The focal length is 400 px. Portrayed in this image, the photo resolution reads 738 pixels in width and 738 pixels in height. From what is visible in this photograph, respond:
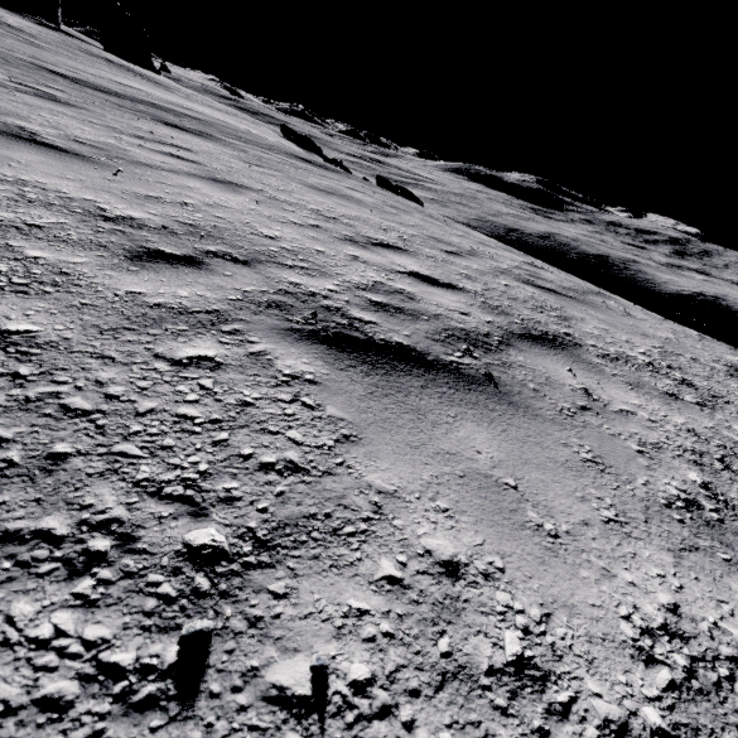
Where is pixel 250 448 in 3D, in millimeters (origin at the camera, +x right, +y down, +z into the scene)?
(-366, 246, 1237)

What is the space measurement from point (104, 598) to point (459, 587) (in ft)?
2.64

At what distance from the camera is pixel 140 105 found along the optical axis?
419 inches

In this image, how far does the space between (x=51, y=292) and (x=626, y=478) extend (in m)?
2.56

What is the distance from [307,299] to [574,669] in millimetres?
2072

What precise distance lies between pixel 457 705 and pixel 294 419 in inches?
36.1

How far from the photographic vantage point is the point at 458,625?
94 cm

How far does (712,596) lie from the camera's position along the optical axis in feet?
4.22

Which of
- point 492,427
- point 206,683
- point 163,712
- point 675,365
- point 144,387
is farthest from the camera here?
point 675,365

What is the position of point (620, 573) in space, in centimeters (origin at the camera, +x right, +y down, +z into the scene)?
(79, 64, 125)

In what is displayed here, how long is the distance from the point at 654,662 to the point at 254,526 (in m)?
1.08

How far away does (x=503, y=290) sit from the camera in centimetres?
447

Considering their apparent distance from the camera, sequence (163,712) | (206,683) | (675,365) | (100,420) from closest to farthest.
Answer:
(163,712)
(206,683)
(100,420)
(675,365)

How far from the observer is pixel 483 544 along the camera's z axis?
3.89 ft

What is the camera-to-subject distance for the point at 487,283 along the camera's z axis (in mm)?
4557

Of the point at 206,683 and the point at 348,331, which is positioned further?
the point at 348,331

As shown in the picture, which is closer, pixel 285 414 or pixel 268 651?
pixel 268 651

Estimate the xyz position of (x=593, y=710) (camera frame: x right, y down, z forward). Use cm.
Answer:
(49, 75, 86)

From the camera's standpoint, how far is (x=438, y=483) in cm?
136

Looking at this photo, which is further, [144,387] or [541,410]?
[541,410]

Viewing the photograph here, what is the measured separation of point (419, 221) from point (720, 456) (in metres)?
6.27

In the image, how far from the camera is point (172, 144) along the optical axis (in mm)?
6342

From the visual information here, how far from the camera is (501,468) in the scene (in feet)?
5.06
